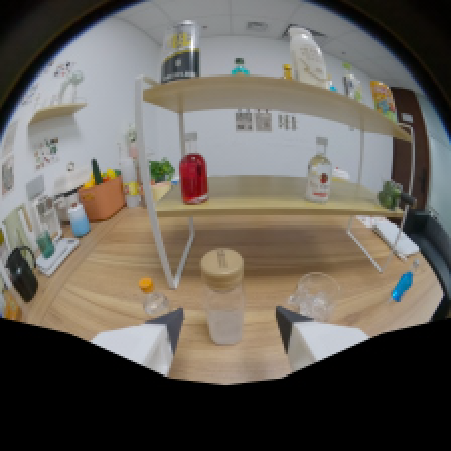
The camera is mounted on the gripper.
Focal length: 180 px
Does the tan wooden lid at [222, 268] fail to be nearer the lens than the small green plant at [160, 172]?
(A) no
(B) yes
=> A
If the tan wooden lid at [222, 268] and the small green plant at [160, 172] were slid sideways until both sat on one line of sight from the camera, which would block the view of the other, the tan wooden lid at [222, 268] or the small green plant at [160, 172]?
(A) the tan wooden lid
(B) the small green plant
=> A
